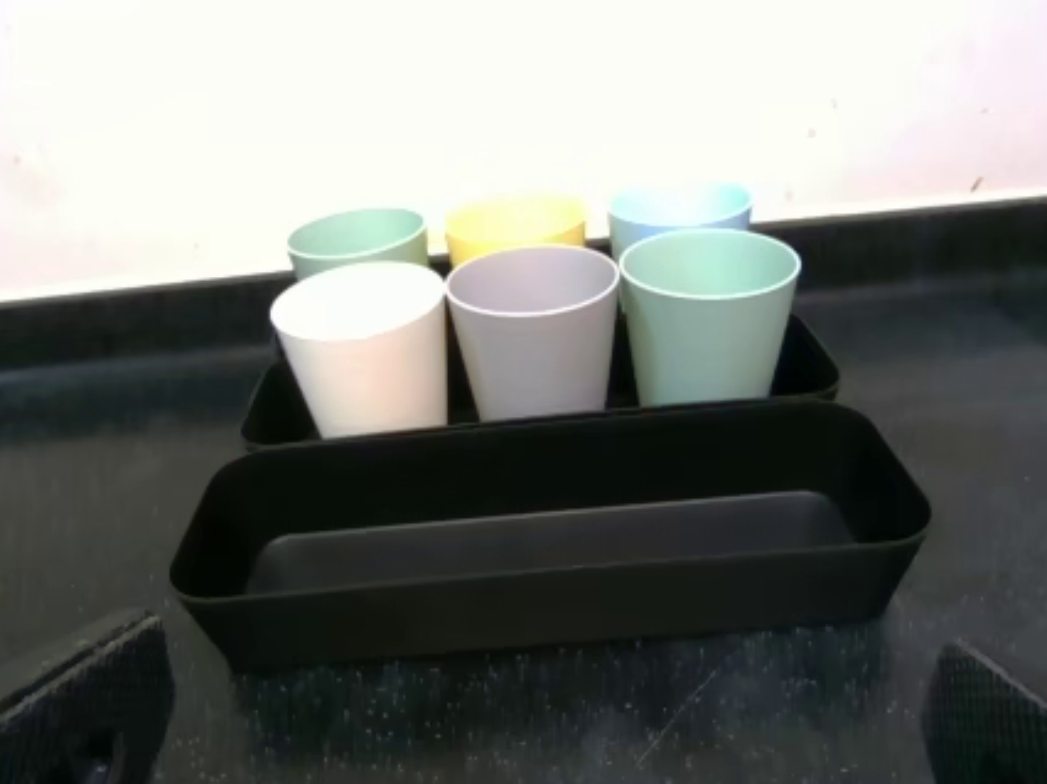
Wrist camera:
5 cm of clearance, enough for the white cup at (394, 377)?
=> Nope
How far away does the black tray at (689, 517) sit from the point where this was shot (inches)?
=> 13 in from the camera.
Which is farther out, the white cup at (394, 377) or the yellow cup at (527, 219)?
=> Probably the yellow cup.
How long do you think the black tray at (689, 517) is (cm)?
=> About 26 cm, I think.
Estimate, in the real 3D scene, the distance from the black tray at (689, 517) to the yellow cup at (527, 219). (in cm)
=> My estimate is 20 cm.
